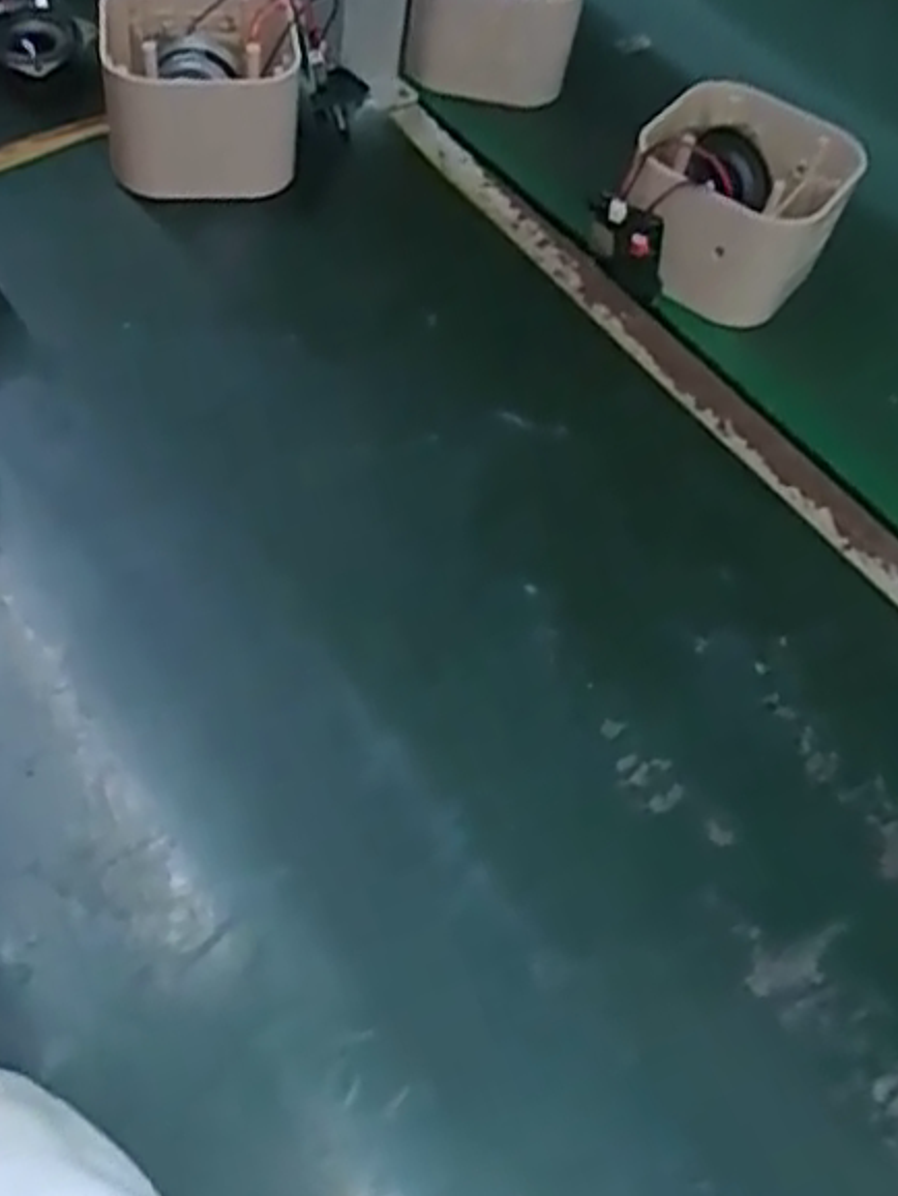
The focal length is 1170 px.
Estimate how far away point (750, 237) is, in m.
0.51
